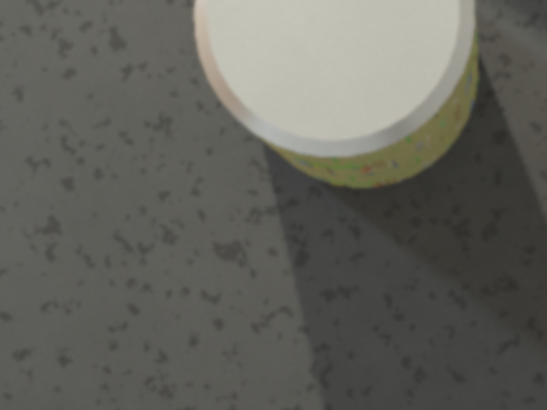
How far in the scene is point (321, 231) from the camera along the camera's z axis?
0.566 metres

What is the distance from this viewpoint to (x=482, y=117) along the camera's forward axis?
562mm

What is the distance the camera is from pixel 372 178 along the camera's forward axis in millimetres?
531

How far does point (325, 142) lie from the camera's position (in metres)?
0.457

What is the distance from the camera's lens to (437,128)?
489 mm
